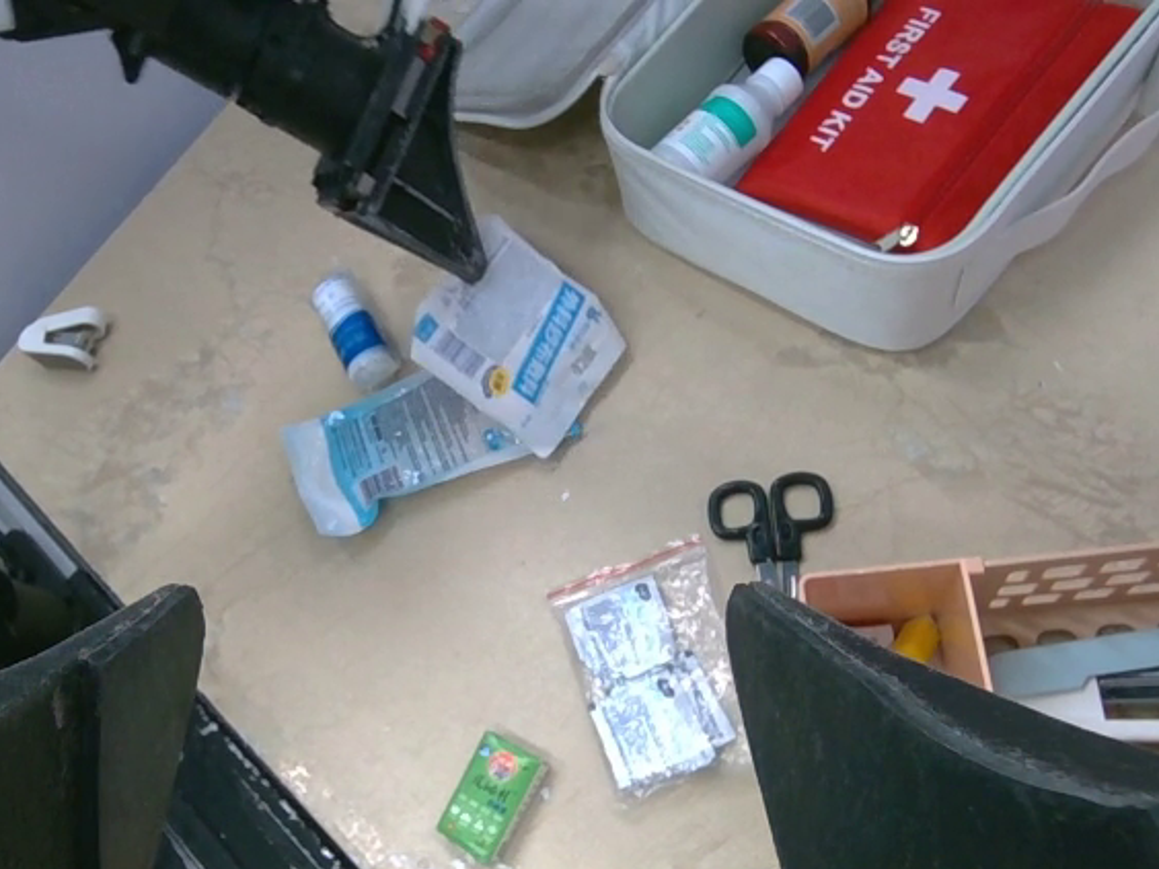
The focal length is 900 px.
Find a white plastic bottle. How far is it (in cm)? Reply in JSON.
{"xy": [720, 138], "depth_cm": 51.4}
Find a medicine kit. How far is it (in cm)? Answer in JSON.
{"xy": [658, 46], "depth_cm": 51.4}
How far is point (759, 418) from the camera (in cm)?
49.7
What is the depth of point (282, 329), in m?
0.643
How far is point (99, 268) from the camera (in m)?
0.740
